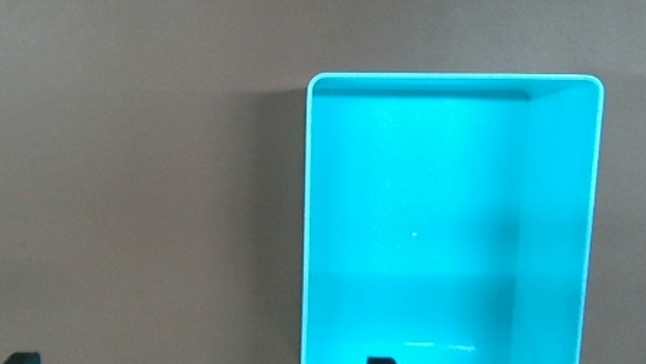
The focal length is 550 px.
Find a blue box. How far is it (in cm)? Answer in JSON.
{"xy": [451, 182], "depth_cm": 55.4}
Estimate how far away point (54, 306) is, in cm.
57.7
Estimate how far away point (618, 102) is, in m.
0.54
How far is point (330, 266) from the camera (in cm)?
56.6
